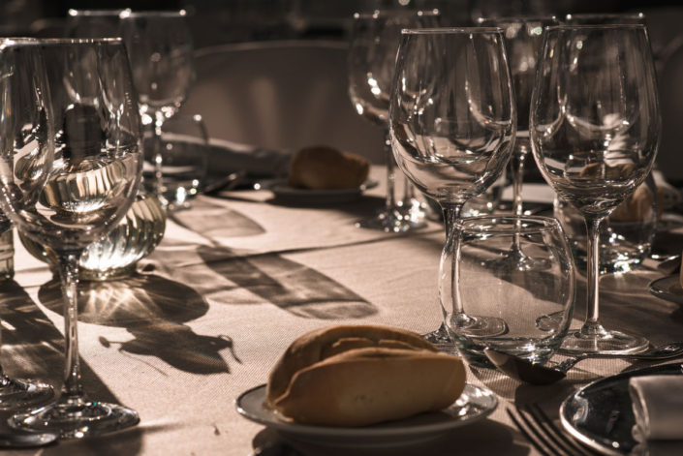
depth to the water glass @ <507, 288> = 0.994 metres.
the point at <15, 77> range from camera = 0.907 metres.
farther from lens, the point at <593, 345> or the crusty bread @ <362, 376> = The point at <593, 345>.
the bread plate @ <373, 434> observed depth = 0.855 metres.
real distance the crusty bread @ <362, 376> to the point at <593, 345> = 0.283 metres.
the point at <198, 335> distance from lens = 1.139 metres.
distance between the water glass @ <507, 288> and the bread plate @ <373, 434> = 0.184 metres.
the point at <293, 387> z distance from camera = 0.870 metres.
